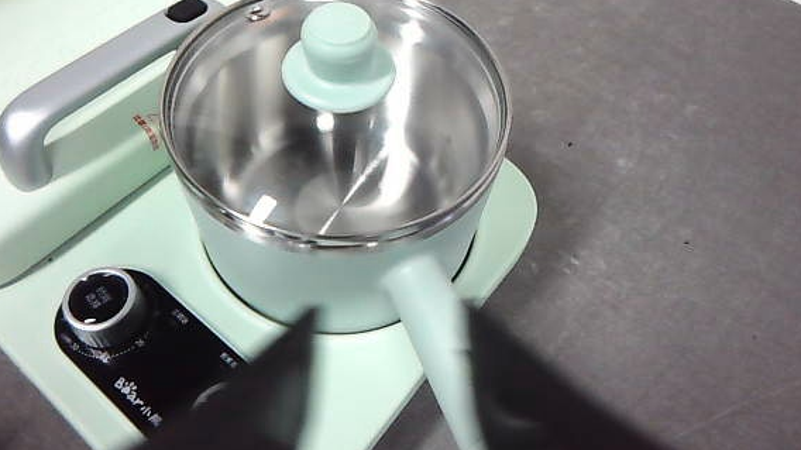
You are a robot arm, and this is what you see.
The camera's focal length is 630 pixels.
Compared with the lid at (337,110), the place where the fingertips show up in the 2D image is lower.
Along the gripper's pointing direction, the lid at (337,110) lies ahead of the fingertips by 15.1 centimetres.
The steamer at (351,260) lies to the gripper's left.
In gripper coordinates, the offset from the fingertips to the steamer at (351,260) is 1.6 centimetres left, 5.3 centimetres down and 12.1 centimetres forward.
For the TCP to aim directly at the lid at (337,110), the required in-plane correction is 2.2 centimetres left and 0.0 centimetres up.
